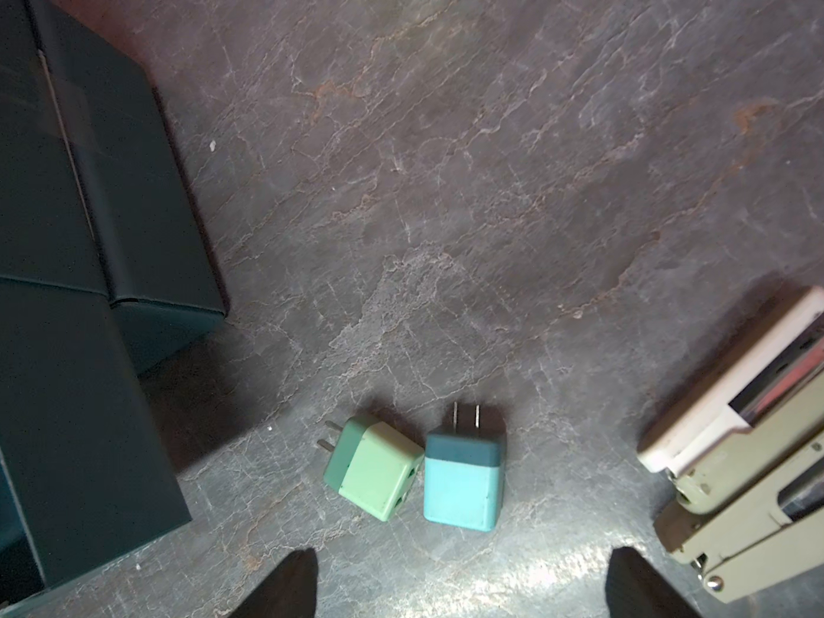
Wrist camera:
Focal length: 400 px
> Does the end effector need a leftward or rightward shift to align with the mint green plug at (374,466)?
That's left.
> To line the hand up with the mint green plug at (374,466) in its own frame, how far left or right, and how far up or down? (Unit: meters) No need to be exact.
Go 0.05 m left and 0.07 m down.
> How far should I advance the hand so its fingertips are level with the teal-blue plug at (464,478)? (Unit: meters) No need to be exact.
Estimated 0.09 m.
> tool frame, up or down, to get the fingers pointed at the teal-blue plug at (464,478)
Move down.
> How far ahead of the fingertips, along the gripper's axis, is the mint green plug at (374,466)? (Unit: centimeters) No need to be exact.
About 11 cm along the axis.
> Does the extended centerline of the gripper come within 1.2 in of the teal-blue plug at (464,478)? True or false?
False.
